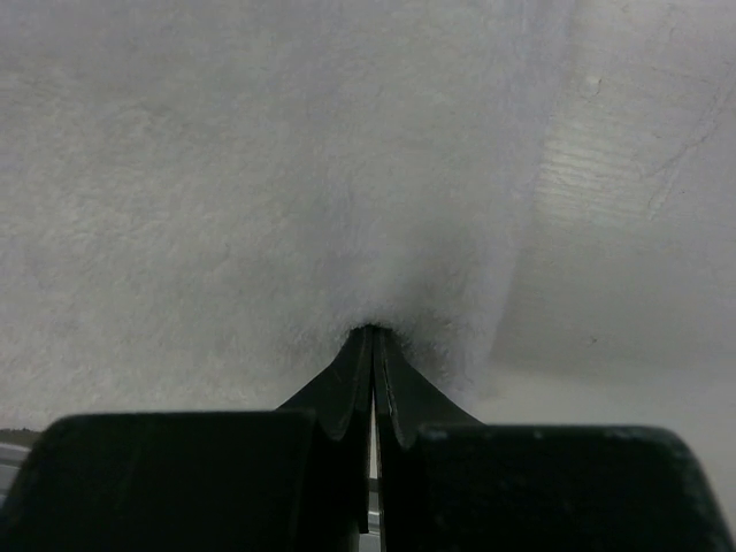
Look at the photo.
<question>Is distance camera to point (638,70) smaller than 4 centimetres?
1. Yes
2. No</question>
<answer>2. No</answer>
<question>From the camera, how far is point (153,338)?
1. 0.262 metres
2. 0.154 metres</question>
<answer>2. 0.154 metres</answer>
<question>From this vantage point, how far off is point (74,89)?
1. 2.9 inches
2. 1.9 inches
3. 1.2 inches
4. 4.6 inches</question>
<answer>4. 4.6 inches</answer>
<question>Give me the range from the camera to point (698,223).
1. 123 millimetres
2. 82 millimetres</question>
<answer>1. 123 millimetres</answer>
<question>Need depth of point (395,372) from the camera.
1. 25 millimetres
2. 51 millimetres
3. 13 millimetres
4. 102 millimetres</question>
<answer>4. 102 millimetres</answer>
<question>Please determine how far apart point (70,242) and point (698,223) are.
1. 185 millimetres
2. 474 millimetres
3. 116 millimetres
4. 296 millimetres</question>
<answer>1. 185 millimetres</answer>
